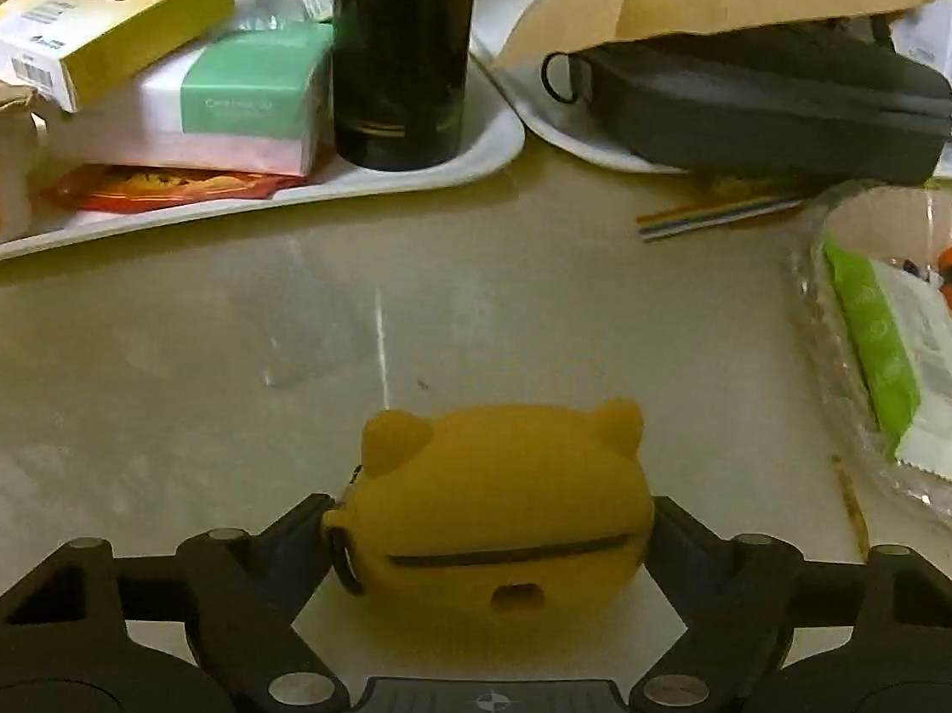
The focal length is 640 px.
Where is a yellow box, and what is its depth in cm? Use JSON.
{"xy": [100, 20], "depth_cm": 20.1}
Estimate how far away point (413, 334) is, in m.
0.223
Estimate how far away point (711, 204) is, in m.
0.295
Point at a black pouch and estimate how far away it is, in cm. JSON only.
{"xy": [755, 105], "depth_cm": 24.6}
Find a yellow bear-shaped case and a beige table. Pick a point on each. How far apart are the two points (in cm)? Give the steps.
Yellow bear-shaped case: pixel (500, 488), depth ~ 11.1 cm
Beige table: pixel (160, 403), depth ~ 19.2 cm
Offset in the image plane ~ 11.2 cm
Depth offset = 19.2 - 11.1 = 8.1 cm
Straight-line distance = sqrt(offset in the image plane**2 + depth offset**2) = sqrt(11.2**2 + 8.1**2) = 13.8 cm
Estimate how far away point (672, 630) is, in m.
0.155
